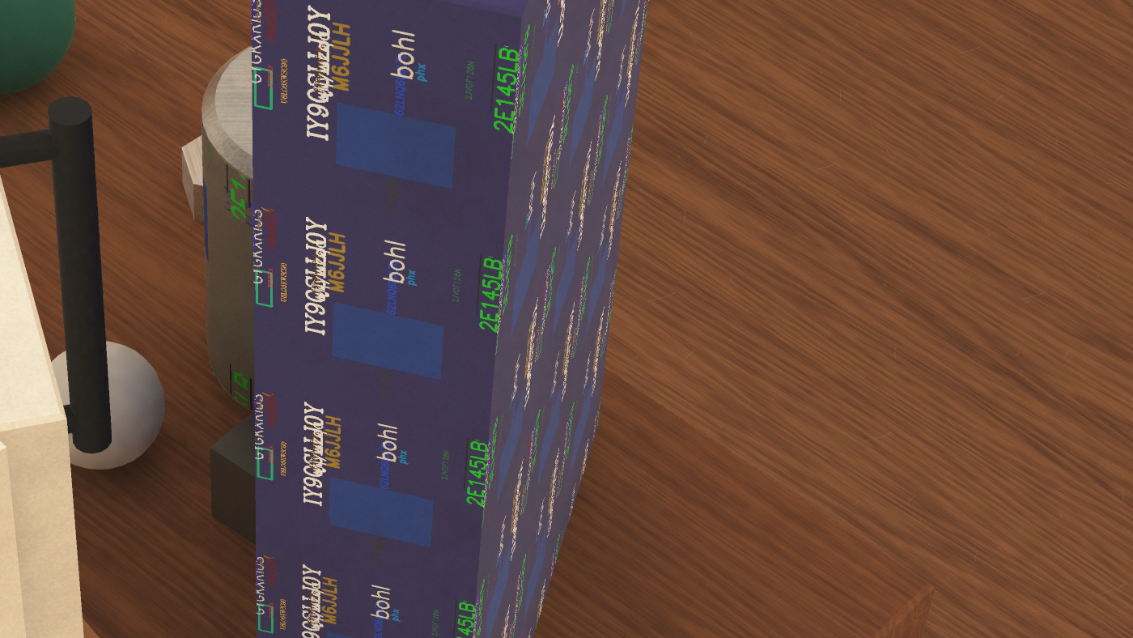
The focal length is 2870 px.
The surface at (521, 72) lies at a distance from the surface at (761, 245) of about 63.9 inches.
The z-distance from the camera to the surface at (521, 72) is 22.9 inches.
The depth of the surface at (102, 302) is 30.0 inches.
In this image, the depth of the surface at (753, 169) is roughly 88.9 inches.
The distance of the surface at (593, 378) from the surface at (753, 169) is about 55.0 inches.
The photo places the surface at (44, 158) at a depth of 28.2 inches.
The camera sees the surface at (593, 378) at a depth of 34.4 inches.
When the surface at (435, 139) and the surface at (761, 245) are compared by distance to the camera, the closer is the surface at (435, 139).
